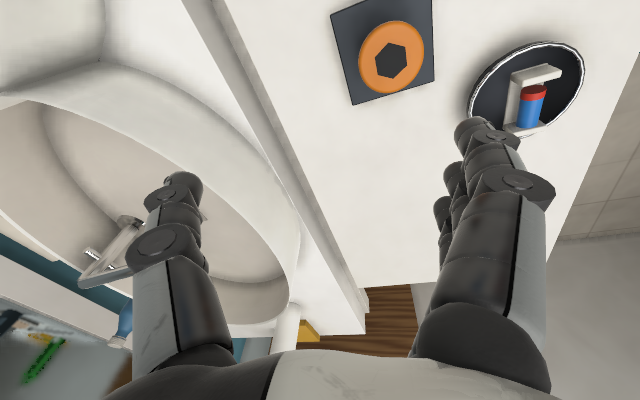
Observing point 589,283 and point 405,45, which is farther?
point 589,283

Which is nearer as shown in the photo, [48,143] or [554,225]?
[48,143]

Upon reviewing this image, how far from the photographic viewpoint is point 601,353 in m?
1.248

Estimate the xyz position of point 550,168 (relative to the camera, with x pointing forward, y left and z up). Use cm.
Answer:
(39.5, -37.5, 5.1)

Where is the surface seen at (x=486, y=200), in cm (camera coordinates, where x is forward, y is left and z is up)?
(6.5, -4.4, 0.0)

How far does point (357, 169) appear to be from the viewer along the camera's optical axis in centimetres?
43.0

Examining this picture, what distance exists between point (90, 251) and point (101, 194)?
0.391 feet

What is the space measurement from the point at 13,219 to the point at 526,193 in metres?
0.660

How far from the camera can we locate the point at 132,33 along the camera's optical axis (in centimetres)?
31.8

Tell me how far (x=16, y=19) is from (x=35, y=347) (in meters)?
1.120

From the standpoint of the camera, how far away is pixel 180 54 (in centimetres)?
33.0

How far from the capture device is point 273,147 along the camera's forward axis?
0.460 m

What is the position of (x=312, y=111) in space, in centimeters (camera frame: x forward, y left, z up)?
(36.7, 1.1, 13.4)

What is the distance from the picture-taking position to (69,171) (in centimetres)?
47.9

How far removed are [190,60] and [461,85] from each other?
1.214 ft

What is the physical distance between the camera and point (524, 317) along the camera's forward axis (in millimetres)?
40

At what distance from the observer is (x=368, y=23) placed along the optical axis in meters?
0.281

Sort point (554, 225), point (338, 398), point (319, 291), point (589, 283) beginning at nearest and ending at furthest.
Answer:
1. point (338, 398)
2. point (554, 225)
3. point (319, 291)
4. point (589, 283)

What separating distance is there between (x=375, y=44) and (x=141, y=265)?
274mm

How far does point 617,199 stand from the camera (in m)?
1.437

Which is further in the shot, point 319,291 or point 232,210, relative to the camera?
point 319,291

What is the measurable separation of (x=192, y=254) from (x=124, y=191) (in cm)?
54.8

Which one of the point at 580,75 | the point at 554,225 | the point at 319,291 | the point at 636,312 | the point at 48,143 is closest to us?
the point at 580,75
